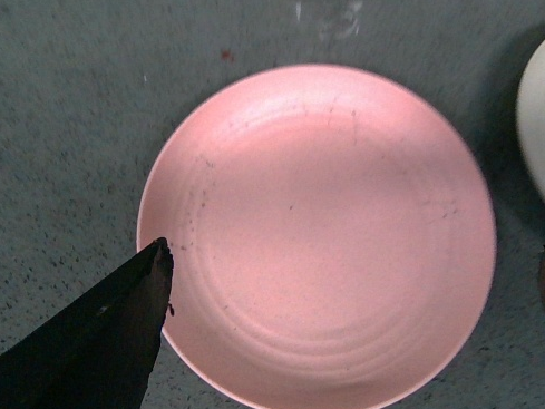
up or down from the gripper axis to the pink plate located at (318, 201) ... down
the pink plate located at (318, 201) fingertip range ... 210mm
